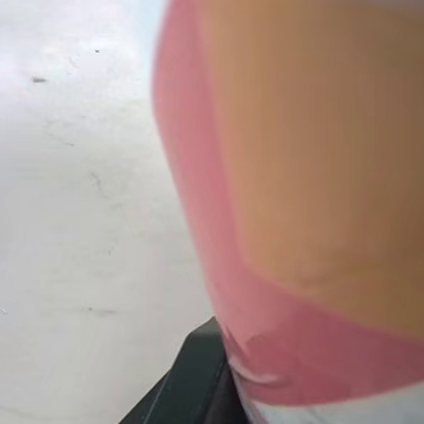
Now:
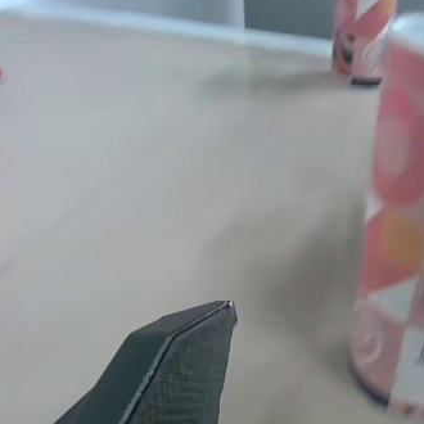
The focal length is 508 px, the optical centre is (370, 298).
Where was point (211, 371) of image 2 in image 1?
on the gripper
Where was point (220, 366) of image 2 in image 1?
on the gripper
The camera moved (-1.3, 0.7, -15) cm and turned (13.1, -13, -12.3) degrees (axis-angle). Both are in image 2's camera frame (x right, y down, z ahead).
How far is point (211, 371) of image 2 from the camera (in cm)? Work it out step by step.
In image 1: it moves with the camera, so can't triangulate
Depth by eye ≈ 8.7 cm
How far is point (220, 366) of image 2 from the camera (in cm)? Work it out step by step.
In image 1: it moves with the camera, so can't triangulate
Depth by eye ≈ 9.2 cm
